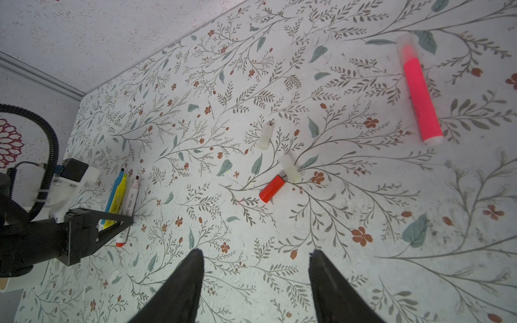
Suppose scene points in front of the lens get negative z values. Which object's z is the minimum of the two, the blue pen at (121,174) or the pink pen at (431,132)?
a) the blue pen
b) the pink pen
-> a
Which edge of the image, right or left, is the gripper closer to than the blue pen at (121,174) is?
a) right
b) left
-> a
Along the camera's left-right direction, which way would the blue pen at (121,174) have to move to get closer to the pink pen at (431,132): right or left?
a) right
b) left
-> a
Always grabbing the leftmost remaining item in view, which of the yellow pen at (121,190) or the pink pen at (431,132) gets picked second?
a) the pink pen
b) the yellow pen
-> a
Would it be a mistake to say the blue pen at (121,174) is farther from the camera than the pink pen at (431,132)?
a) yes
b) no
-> b
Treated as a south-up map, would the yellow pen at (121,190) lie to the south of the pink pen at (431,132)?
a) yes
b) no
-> b
